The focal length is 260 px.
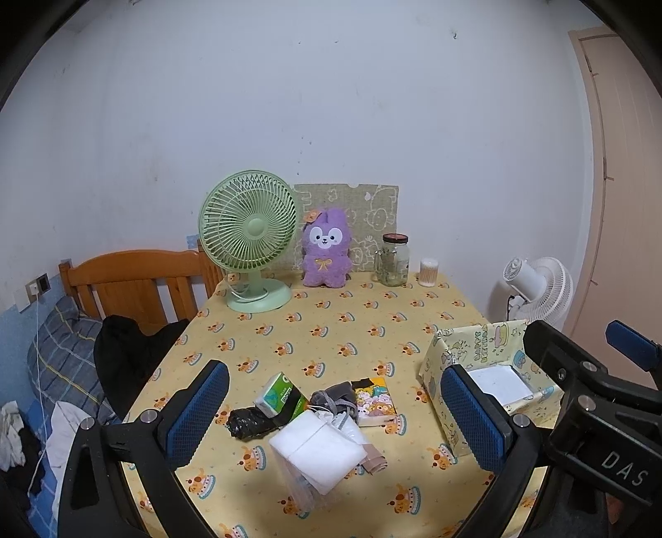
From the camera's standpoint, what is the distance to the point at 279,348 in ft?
1.52

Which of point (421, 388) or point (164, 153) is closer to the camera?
point (421, 388)

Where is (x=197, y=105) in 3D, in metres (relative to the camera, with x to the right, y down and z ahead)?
(-0.426, -0.577, 0.556)

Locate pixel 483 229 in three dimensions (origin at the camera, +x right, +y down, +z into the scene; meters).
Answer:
(0.531, -0.212, 0.776)

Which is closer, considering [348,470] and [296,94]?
[348,470]

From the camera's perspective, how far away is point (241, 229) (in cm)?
46.1

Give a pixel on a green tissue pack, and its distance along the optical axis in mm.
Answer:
[278,393], 284 mm

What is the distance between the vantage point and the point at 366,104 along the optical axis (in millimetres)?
603

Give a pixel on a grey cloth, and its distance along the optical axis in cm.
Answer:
(333, 399), 29.9 cm

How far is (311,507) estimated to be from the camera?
0.631 ft

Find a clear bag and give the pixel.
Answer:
(319, 449)

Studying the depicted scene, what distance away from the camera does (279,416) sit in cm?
27.6

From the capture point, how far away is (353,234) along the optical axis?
2.530ft

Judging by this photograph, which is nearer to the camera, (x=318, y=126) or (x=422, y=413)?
(x=422, y=413)

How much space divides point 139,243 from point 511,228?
138.1 centimetres

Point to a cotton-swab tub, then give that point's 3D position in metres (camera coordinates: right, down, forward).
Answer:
[428,273], at (0.274, -0.046, 0.703)

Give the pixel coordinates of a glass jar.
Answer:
(393, 261)

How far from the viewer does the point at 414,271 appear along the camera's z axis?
827mm

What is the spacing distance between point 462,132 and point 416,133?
17.1 cm

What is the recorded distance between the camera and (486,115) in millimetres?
604

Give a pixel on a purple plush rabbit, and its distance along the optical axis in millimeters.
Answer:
(327, 255), 683 millimeters

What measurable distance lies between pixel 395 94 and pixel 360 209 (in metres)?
0.40
